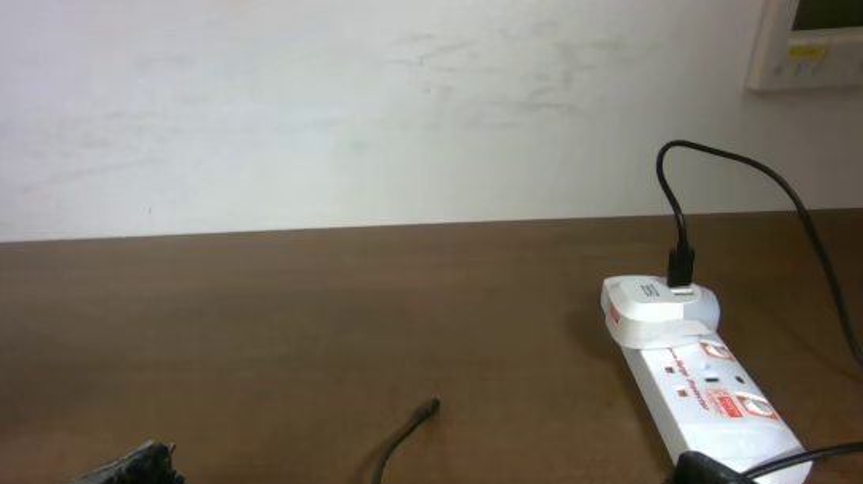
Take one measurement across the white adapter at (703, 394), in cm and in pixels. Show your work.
Actual span: about 14.5 cm
Opposite edges: (635, 276), (746, 468)
Span in pixels = sqrt((746 - 635)^2 + (468 - 276)^2) = 222 px
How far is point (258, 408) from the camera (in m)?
0.361
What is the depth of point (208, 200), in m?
0.619
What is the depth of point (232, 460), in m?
0.320
